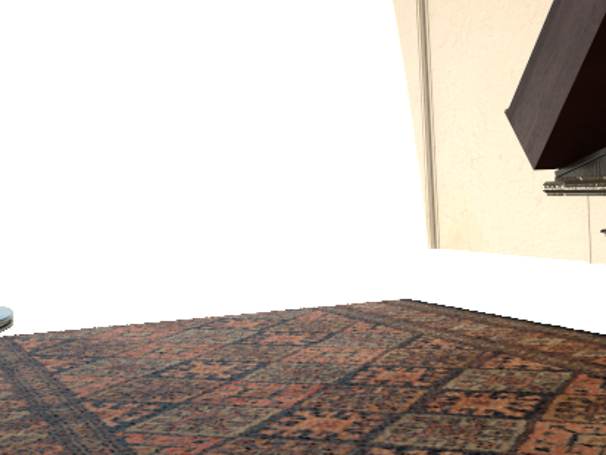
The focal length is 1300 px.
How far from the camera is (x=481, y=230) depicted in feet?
60.8

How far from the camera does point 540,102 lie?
4.06 meters

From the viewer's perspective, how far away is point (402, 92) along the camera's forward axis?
20.7 meters

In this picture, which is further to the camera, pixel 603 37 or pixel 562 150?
pixel 562 150

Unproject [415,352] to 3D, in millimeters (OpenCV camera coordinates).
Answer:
(754, 835, 8677)

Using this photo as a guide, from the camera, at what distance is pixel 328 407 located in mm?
6856

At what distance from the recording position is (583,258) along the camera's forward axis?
1587 centimetres

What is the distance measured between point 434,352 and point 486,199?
9.94m

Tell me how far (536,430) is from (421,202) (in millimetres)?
14459

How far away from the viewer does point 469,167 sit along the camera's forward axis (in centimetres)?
1876

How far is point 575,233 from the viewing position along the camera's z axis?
16.0 meters

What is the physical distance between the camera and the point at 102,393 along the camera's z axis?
776cm

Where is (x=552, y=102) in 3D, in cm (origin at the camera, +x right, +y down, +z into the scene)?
(77, -39, 399)

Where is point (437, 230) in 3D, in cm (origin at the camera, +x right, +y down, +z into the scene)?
(207, 4, 1995)

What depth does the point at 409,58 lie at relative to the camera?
2037 centimetres

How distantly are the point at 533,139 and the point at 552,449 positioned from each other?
1.87 meters

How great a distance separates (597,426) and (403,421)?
0.97m

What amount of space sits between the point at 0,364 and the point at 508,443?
4793 mm

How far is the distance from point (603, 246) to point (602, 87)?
11648 mm
